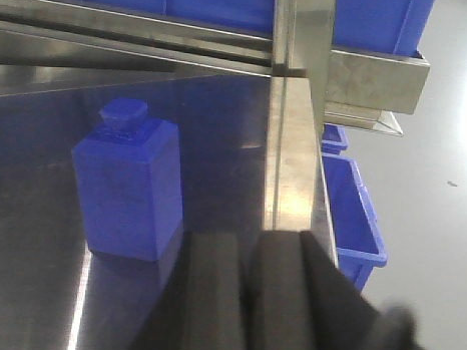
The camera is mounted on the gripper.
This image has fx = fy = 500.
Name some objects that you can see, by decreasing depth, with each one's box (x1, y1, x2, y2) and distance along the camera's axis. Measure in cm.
- blue plastic bin: [323, 154, 387, 290], 103.5 cm
- blue bottle: [72, 98, 182, 261], 26.5 cm

